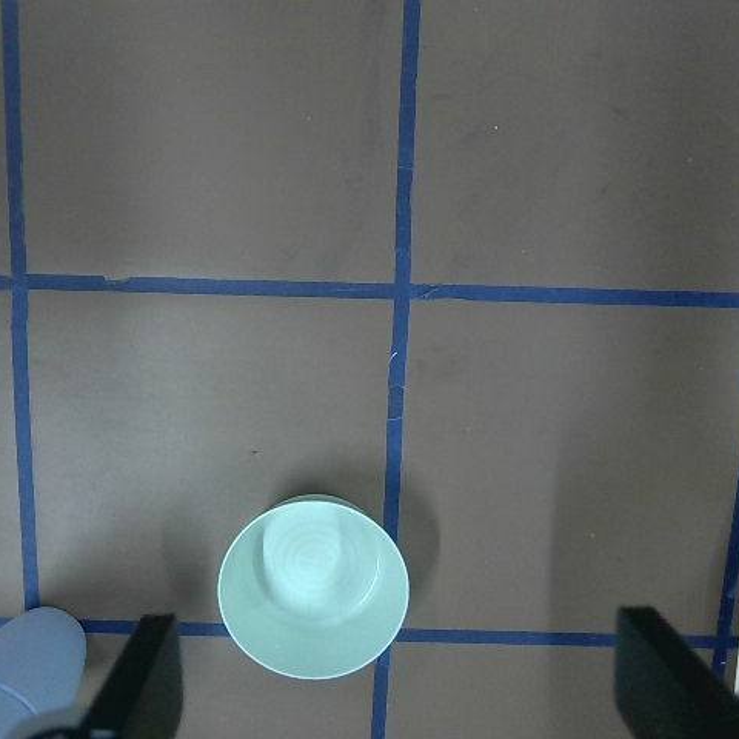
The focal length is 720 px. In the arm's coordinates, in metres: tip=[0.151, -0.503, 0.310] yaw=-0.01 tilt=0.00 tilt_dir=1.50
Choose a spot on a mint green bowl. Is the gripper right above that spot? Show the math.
Mint green bowl: at (314, 578)
Going straight down, the gripper lands at: (360, 407)
Gap right in the picture ≈ -0.033 m
Gap up in the picture ≈ -0.117 m
Picture right, in the arm's axes = (cos(yaw), sin(yaw)) = (cos(-0.01), sin(-0.01)) = (1.000, -0.010)
Picture up, in the arm's axes = (-sin(yaw), cos(yaw)) = (0.010, 1.000)
Move = gap right × picture right + gap up × picture up = -0.033 × (1.000, -0.010) + (-0.117) × (0.010, 1.000) = (-0.034, -0.117) m
Goal = tip + move = (0.151, -0.503) + (-0.034, -0.117) = (0.117, -0.620) m
Distance to move = √((-0.034)² + (-0.117)²) = 0.122 m
Lined up (within 0.02 m)? 0.122 ≥ 0.02, so no
